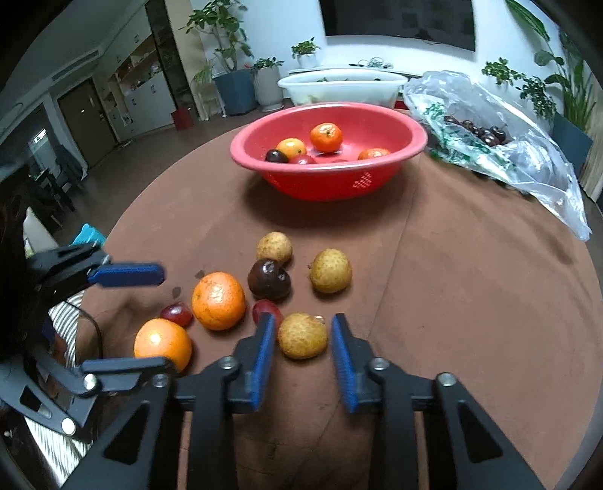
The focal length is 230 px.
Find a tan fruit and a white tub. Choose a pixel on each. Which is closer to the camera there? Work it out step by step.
Tan fruit: pixel (302, 336), depth: about 10.7 cm
White tub: pixel (343, 89), depth: about 23.6 cm
Comparison: 10.7 < 23.6
Closer to the camera: tan fruit
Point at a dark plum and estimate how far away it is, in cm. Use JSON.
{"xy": [268, 280], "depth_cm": 12.8}
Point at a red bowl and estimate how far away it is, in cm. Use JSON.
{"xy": [332, 151], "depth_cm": 23.8}
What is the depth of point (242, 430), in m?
0.094
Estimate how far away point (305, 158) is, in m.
0.199
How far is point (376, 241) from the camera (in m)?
0.157
